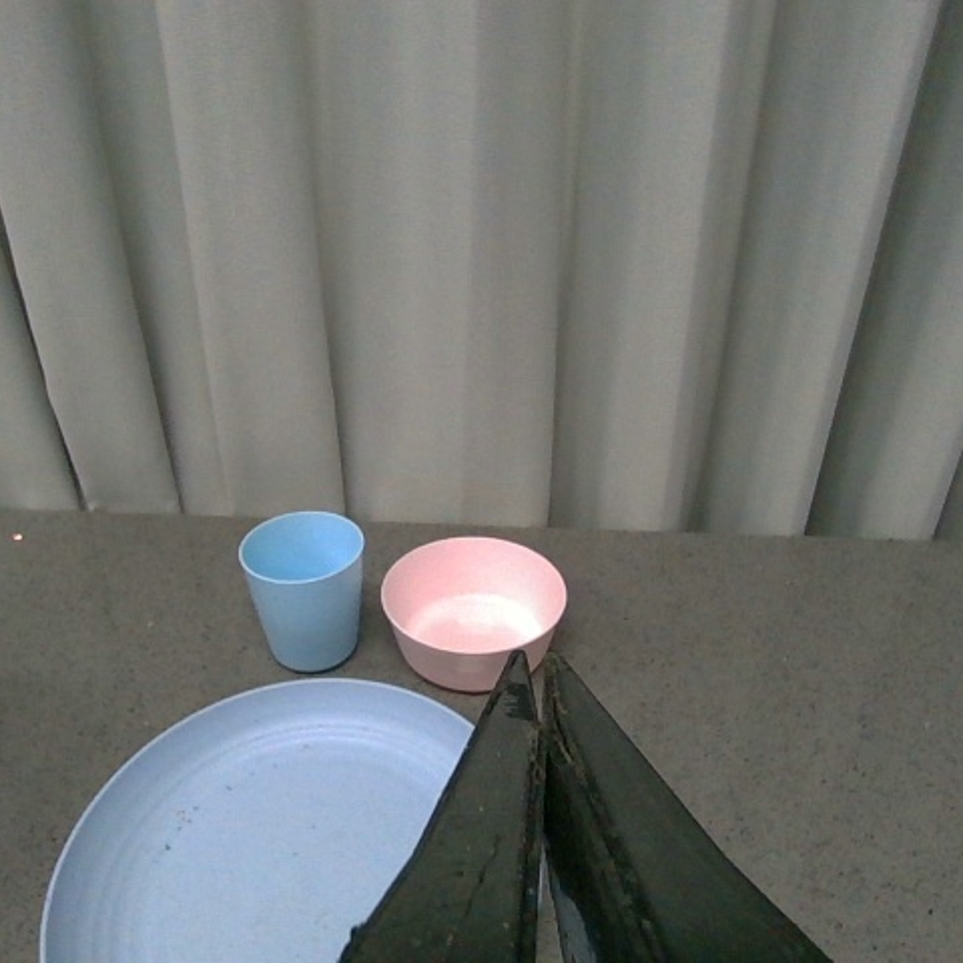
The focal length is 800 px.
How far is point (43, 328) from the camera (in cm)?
57.8
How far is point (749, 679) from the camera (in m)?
0.51
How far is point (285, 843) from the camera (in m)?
0.40
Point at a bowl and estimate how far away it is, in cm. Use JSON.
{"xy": [468, 600], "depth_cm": 57.3}
